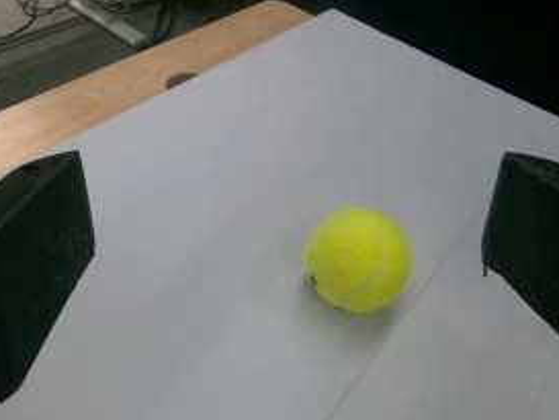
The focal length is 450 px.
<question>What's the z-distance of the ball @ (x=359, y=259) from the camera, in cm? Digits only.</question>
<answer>26.2</answer>
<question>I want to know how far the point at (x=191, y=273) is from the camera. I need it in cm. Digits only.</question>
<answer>30.5</answer>
